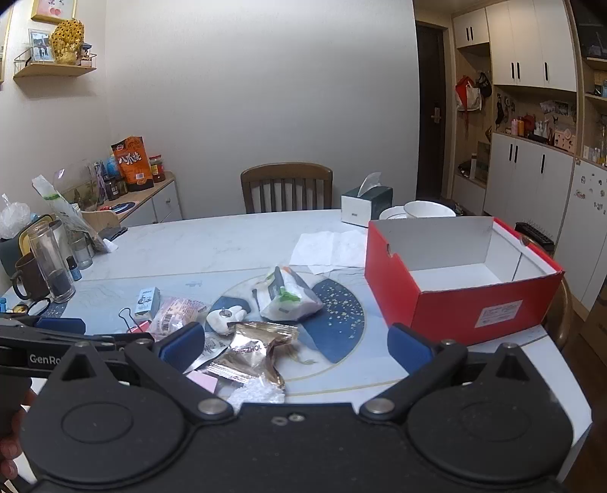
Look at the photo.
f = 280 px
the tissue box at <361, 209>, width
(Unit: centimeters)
9.2 cm
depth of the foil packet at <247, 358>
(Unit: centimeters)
31.3 cm
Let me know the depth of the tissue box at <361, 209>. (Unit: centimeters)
68.0 cm
